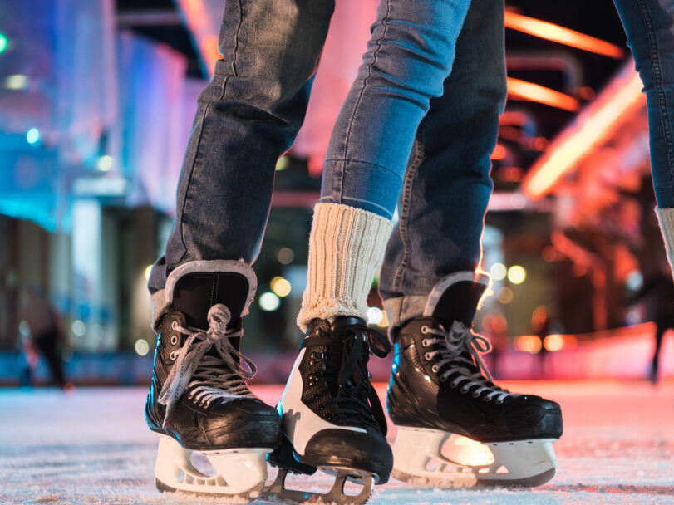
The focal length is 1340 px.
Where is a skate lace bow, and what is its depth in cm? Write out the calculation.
Pixel: (208, 364)
Endpoints: (167, 421), (229, 311)
Size in the image = √((229 − 167)² + (421 − 311)²) = 126 px
Physical size ≈ 15.2 cm
Distance from the camera = focal length × physical size / size in the image = 1340 × 15.2 / 126 = 161.7 cm
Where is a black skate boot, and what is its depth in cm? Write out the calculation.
Pixel: (208, 386)
Endpoints: (201, 262), (214, 497)
Size in the image = √((214 − 201)² + (497 − 262)²) = 235 px
Physical size ≈ 28.1 cm
Distance from the camera = focal length × physical size / size in the image = 1340 × 28.1 / 235 = 160.2 cm
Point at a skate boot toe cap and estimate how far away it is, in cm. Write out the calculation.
Pixel: (351, 452)
Endpoints: (305, 446), (392, 458)
Size in the image = √((392 − 305)² + (458 − 446)²) = 88 px
Physical size ≈ 9.6 cm
Distance from the camera = focal length × physical size / size in the image = 1340 × 9.6 / 88 = 146.2 cm
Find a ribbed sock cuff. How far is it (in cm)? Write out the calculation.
Pixel: (341, 261)
Endpoints: (306, 329), (358, 208)
Size in the image = √((358 − 306)² + (329 − 208)²) = 132 px
Physical size ≈ 15.6 cm
Distance from the camera = focal length × physical size / size in the image = 1340 × 15.6 / 132 = 158.4 cm
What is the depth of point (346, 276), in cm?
157.7
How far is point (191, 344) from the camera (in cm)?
161.6
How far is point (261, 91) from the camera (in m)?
1.676
